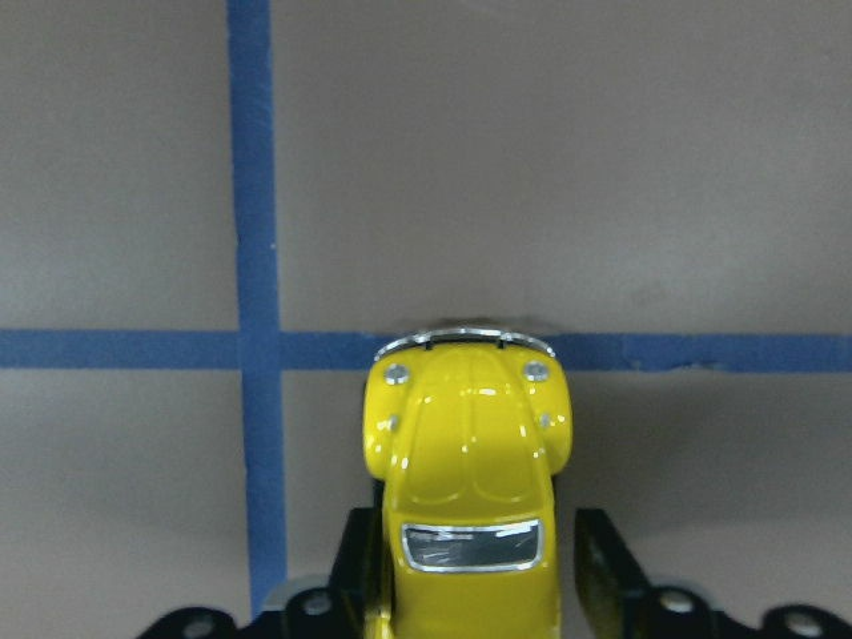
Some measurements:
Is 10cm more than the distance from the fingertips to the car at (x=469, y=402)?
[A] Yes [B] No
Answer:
A
